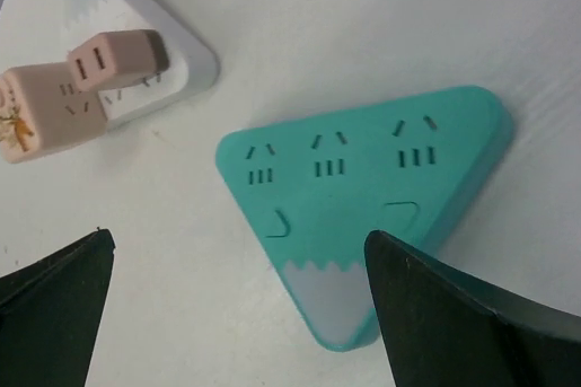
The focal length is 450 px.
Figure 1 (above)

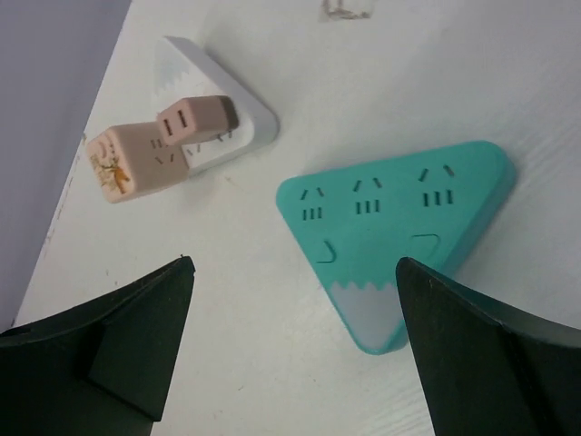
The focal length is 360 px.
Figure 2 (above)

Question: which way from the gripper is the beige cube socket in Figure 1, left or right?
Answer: Left

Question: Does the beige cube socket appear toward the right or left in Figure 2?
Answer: Left

